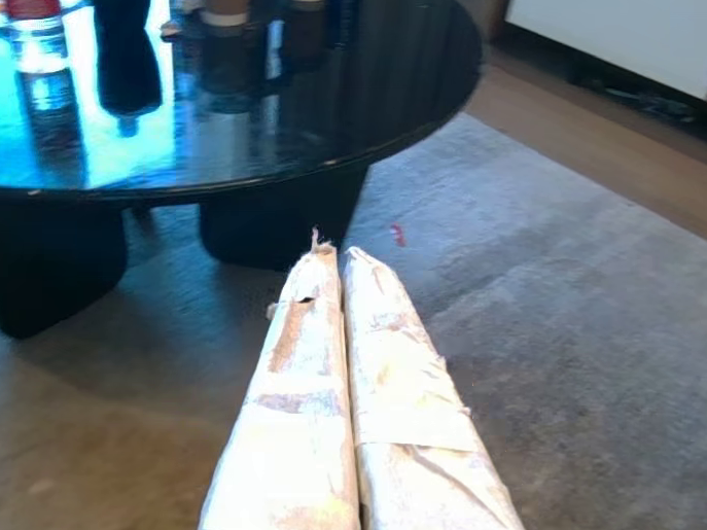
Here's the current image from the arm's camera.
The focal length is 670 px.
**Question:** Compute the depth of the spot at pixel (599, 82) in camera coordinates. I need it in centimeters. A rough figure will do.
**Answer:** about 185 centimeters

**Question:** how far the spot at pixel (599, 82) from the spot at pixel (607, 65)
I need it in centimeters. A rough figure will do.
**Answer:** about 5 centimeters

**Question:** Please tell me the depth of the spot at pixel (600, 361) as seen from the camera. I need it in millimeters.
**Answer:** about 1091 millimeters

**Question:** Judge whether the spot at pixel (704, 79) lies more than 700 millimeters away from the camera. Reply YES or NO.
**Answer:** YES

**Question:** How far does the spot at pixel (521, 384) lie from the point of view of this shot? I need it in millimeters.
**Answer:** about 1035 millimeters

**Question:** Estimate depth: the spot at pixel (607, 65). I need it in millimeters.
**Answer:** about 1828 millimeters

